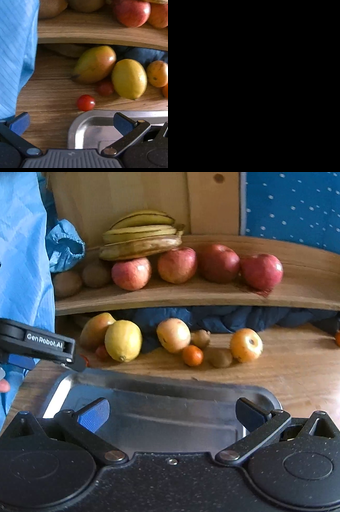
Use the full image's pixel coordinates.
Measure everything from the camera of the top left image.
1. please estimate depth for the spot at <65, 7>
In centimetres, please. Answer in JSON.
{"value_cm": 18.5}
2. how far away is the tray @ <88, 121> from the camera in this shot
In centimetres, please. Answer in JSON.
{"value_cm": 18.9}
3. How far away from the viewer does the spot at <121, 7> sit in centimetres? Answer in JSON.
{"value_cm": 17.0}
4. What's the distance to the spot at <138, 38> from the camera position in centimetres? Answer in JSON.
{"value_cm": 19.9}
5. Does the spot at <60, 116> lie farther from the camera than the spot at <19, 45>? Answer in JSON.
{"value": true}
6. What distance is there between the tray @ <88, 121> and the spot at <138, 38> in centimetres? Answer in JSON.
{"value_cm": 15.9}
